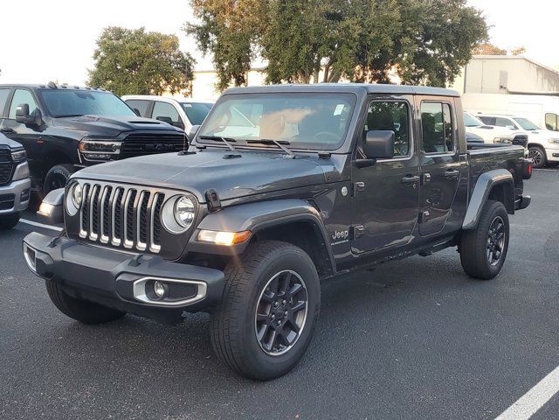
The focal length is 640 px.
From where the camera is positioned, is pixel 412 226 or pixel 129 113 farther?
pixel 129 113

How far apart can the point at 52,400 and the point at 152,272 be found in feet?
3.14

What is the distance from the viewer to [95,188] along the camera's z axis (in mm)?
4176

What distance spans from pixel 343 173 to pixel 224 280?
1.35m

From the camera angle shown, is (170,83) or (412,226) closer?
(412,226)

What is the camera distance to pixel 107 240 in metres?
4.07

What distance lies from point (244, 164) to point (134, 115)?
6679 mm

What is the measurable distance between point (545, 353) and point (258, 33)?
25.4 meters

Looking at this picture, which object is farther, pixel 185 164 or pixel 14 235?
pixel 14 235

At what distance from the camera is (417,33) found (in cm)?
2611

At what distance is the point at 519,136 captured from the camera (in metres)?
8.65

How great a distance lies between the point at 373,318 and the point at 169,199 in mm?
2275

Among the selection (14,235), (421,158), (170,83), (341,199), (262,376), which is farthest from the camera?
(170,83)

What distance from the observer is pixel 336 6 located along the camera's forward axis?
25.6 m

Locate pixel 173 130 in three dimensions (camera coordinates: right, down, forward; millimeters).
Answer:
(-1646, -1226, 9906)

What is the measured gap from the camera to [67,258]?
13.0 ft

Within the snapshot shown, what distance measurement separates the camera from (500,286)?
251 inches

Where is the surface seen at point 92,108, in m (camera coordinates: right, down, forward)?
(-2.98, -1.62, 10.15)

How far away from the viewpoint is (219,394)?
380cm

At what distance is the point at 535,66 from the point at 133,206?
4207 centimetres

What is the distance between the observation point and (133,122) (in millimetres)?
9555

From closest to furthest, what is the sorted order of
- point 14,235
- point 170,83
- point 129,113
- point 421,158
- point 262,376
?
point 262,376 < point 421,158 < point 14,235 < point 129,113 < point 170,83

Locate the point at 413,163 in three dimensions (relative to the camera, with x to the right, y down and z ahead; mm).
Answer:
(1121, -391, 5340)
